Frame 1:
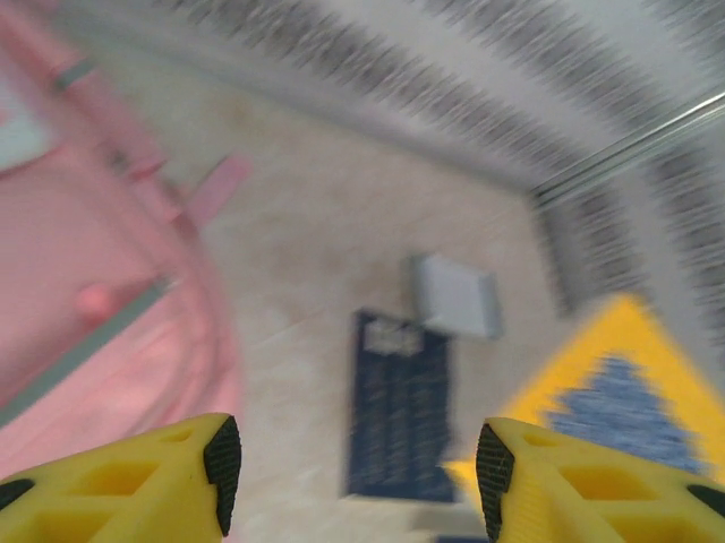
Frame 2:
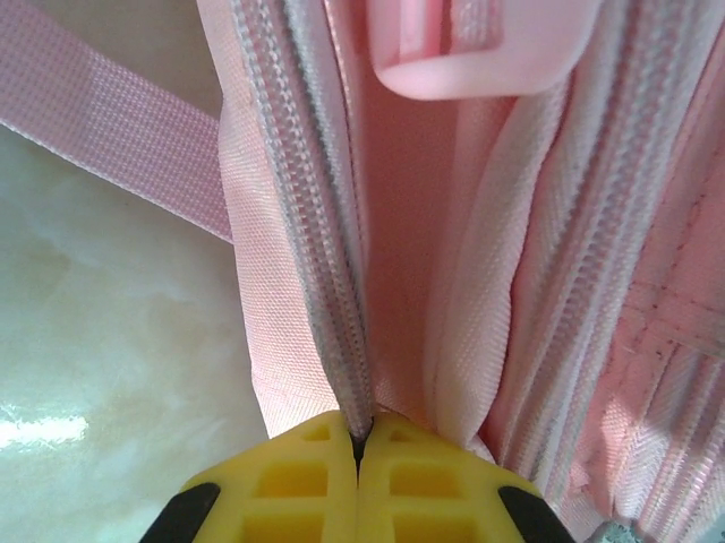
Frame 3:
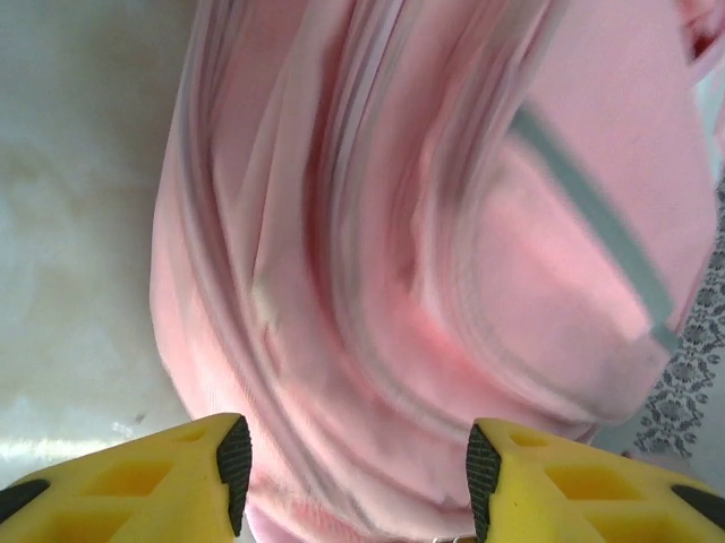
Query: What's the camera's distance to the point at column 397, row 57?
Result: about 4.7 inches
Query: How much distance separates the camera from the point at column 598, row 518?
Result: about 2.3 inches
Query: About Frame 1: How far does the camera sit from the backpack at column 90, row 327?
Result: about 9.2 inches
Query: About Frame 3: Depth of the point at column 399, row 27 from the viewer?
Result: about 4.6 inches
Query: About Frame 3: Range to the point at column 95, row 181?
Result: about 6.5 inches
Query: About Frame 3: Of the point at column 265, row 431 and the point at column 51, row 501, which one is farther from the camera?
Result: the point at column 265, row 431
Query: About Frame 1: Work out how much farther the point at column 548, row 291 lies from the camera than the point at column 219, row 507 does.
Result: about 25.6 inches
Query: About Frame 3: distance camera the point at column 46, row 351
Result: about 6.5 inches
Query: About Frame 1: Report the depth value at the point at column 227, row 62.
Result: about 19.5 inches
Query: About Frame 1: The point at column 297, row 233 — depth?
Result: about 18.7 inches
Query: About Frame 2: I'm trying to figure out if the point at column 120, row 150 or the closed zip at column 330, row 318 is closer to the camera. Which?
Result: the closed zip at column 330, row 318
